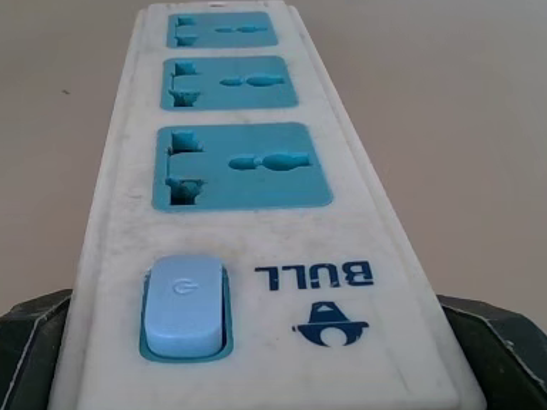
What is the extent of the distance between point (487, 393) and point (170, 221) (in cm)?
5.5

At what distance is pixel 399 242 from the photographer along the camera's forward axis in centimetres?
9.4

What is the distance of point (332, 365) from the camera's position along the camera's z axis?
72mm

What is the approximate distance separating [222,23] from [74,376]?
0.138 meters

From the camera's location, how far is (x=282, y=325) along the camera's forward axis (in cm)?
7.7

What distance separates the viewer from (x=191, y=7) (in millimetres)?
194

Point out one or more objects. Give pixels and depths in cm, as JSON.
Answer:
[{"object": "pale blue switch", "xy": [183, 308], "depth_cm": 7.4}]

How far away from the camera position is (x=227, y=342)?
0.243ft

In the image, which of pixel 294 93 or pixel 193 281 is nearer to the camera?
pixel 193 281

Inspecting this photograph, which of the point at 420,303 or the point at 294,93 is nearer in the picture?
the point at 420,303

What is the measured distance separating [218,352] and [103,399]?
0.016 meters

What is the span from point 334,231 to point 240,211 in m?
0.017

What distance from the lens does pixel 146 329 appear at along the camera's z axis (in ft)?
0.233

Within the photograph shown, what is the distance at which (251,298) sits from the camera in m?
0.081

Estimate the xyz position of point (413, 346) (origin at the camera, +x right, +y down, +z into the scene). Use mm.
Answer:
(18, 19, 76)

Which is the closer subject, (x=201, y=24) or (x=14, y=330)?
(x=14, y=330)

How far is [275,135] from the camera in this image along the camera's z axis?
0.123 m

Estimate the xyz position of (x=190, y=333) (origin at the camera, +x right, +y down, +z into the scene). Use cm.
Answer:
(-1.1, 1.7, 7.1)
